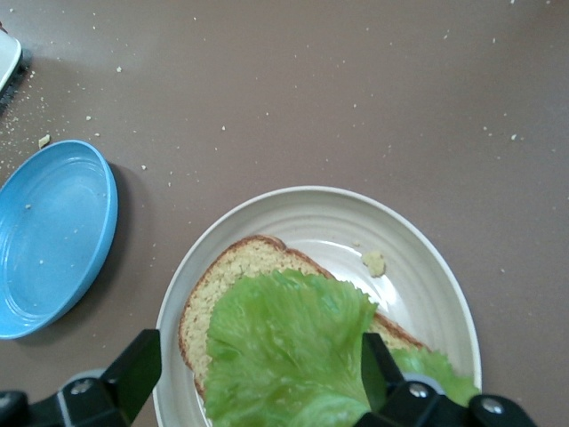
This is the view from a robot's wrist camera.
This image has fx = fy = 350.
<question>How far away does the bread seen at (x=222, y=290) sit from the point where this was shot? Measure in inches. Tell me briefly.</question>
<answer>9.2 inches from the camera.</answer>
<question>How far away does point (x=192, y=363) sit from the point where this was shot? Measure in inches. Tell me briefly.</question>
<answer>8.8 inches from the camera.</answer>
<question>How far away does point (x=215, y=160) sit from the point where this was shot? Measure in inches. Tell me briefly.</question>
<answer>12.1 inches from the camera.</answer>
